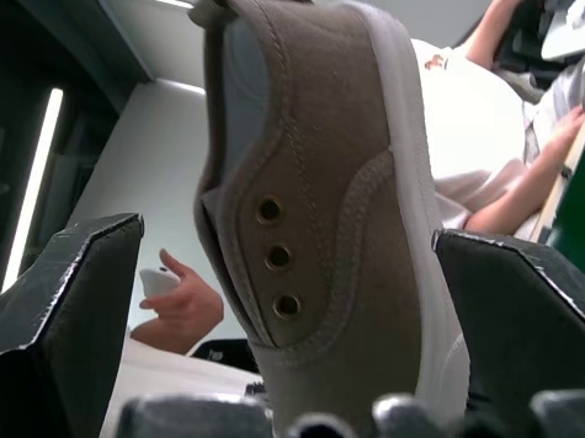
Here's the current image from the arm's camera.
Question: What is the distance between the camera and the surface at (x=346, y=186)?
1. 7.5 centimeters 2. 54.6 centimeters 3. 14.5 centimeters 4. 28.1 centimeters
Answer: 3. 14.5 centimeters

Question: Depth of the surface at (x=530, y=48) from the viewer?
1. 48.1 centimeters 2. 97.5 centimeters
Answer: 2. 97.5 centimeters

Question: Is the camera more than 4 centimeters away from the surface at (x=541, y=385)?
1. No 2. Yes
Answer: 2. Yes

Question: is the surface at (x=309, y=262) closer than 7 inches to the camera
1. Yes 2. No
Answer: 1. Yes

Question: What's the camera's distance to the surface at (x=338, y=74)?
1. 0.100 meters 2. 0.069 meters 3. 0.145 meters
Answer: 3. 0.145 meters

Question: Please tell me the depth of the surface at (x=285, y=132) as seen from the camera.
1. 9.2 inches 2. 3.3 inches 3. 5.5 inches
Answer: 3. 5.5 inches

